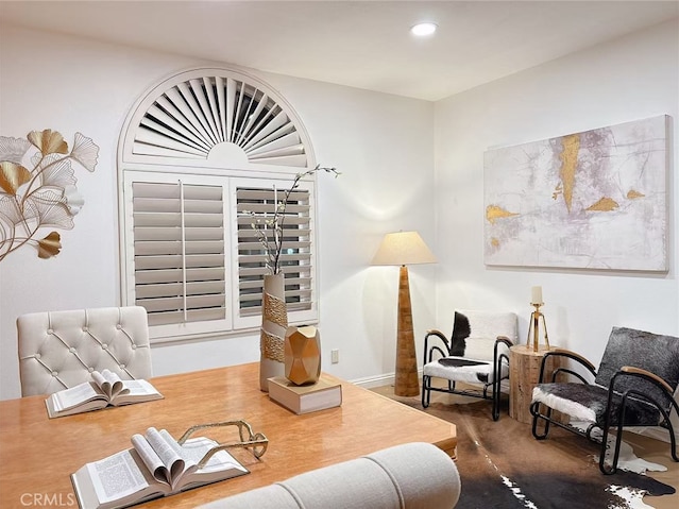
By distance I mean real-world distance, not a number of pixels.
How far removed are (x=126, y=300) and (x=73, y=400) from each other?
1716 mm

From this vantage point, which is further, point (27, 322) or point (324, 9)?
point (324, 9)

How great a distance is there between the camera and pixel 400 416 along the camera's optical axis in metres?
1.49

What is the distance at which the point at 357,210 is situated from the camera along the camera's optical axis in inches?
171

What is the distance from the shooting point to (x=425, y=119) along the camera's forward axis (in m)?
4.77

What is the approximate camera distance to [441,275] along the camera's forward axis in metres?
4.78

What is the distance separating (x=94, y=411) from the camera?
160 centimetres

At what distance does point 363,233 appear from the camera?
4.37 m

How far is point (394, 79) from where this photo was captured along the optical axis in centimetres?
412

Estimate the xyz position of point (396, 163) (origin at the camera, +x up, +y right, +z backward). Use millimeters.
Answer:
(842, 529, -4575)

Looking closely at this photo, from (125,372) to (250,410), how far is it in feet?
2.88

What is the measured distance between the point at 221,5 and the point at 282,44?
2.10ft

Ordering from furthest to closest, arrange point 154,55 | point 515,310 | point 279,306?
point 515,310 > point 154,55 > point 279,306

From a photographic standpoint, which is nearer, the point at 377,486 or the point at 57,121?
the point at 377,486

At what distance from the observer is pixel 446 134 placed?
471 centimetres

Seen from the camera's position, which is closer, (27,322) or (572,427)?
(27,322)

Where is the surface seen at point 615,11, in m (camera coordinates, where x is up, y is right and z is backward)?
(1.44, 1.63, -2.94)

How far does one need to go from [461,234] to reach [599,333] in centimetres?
149

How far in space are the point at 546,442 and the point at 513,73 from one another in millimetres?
2807

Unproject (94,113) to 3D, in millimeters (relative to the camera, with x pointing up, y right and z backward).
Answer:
(917, -1593, -3221)

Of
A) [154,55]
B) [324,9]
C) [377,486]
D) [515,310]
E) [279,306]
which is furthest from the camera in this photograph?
[515,310]

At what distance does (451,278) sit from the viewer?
15.4ft

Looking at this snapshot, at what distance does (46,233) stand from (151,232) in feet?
2.01
